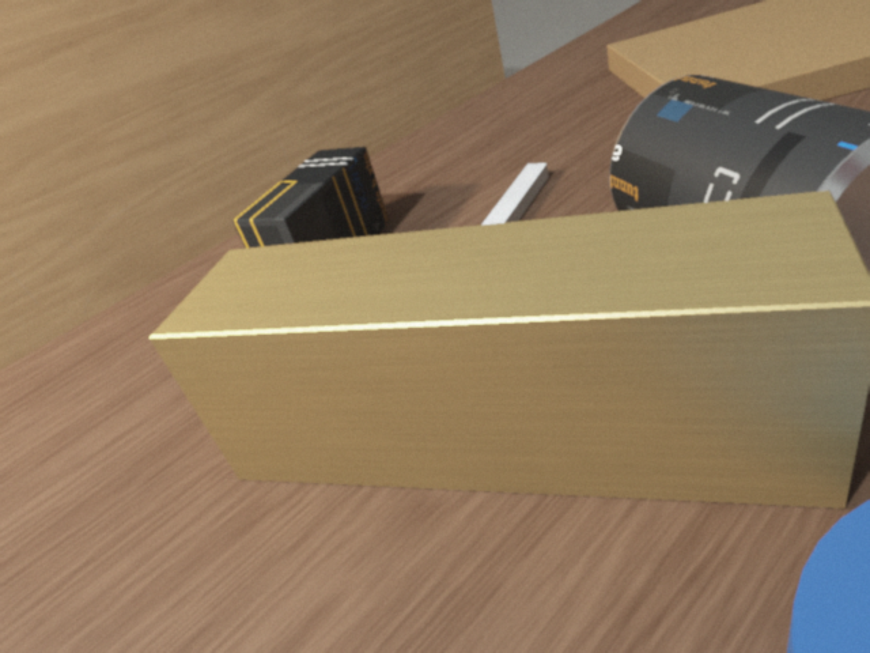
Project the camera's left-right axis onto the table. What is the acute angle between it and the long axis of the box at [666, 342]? 15°
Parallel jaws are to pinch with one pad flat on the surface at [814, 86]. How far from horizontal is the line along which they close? 0°
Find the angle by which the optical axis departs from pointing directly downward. 55°
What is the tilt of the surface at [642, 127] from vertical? 46°
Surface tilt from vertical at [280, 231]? 0°
